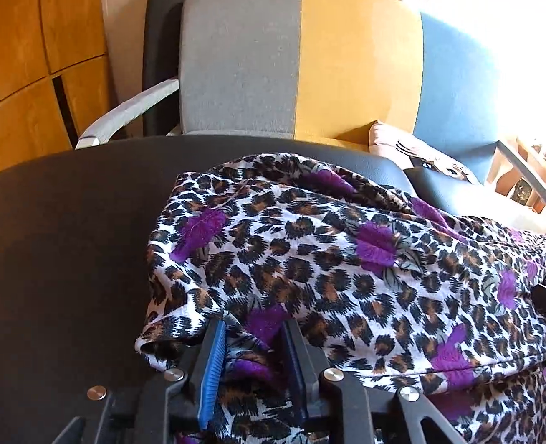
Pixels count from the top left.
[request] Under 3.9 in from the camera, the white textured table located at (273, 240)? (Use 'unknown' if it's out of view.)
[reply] unknown
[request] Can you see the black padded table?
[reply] yes
